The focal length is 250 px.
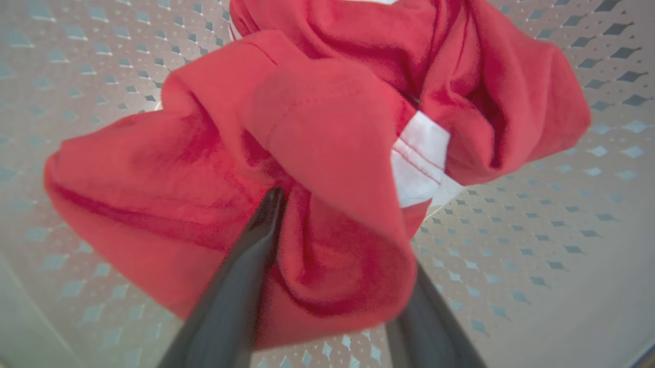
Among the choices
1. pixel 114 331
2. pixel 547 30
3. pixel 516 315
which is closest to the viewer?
pixel 114 331

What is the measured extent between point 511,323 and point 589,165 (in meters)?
0.107

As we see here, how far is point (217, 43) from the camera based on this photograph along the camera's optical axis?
0.153 metres

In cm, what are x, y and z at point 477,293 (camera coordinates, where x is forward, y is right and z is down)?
(14.0, 8.5, 6.7)

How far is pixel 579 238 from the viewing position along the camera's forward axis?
0.130m

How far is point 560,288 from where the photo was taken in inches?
4.64

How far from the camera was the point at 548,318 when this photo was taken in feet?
0.364

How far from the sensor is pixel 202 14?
0.130 meters

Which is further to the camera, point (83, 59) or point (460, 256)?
point (460, 256)

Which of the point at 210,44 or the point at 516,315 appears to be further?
the point at 210,44

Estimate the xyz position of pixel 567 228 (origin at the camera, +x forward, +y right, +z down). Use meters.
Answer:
(0.138, 0.137, 0.030)

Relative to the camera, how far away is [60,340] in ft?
0.267

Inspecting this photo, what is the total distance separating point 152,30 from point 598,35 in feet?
0.745

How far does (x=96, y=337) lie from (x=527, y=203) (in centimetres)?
24.0

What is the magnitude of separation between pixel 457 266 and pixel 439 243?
24 millimetres

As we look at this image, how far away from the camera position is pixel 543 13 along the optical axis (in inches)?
5.37

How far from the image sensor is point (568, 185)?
15.0 centimetres

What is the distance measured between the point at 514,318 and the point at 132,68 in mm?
231

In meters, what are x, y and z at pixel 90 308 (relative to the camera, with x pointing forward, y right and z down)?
(0.097, -0.097, 0.054)

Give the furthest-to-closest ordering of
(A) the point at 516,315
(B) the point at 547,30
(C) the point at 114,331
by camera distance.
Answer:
(B) the point at 547,30
(A) the point at 516,315
(C) the point at 114,331

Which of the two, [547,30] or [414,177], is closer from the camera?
[414,177]

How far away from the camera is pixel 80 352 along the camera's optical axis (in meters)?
0.084

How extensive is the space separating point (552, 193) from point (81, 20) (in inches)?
10.20
